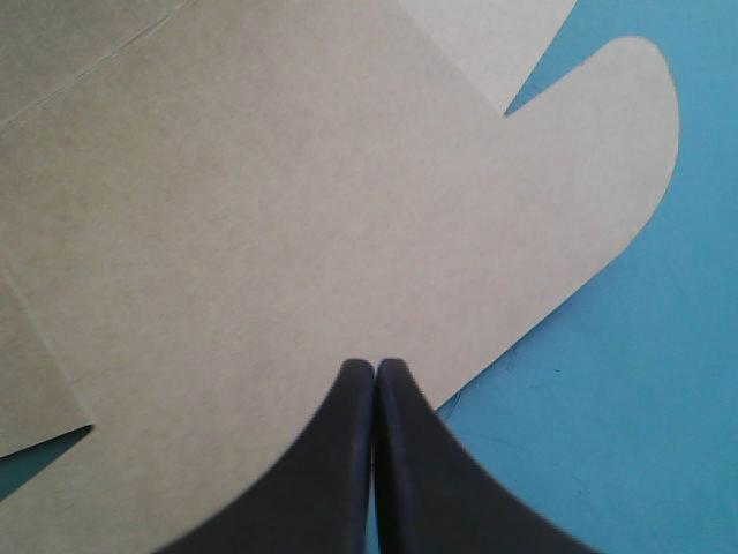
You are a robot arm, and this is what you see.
What's the distance to the spot at pixel x=264, y=371 from the camera position in inches? A rough figure will do. Use a full sentence.
Along the camera's viewing axis, the spot at pixel x=264, y=371 is 12 inches out.
depth from camera for the spot at pixel x=186, y=450
Use inches. A rough figure will do. Use a full sentence.
The camera is separated from the spot at pixel x=186, y=450 by 11 inches.
How far is the spot at pixel x=54, y=240 from where the picture was taken in inches? A rough figure will do. Use a full sentence.
Along the camera's viewing axis, the spot at pixel x=54, y=240 is 13 inches out.
In this picture, how far from the camera is the spot at pixel x=196, y=366 in inches? A rough figure will do. Use a full sentence.
From where the picture was taken, the spot at pixel x=196, y=366 is about 12 inches away.
How far does the camera sit from the spot at pixel x=324, y=221 in inches? A rough figure will do. Use a full sentence.
The distance from the camera to the spot at pixel x=324, y=221 is 14 inches.
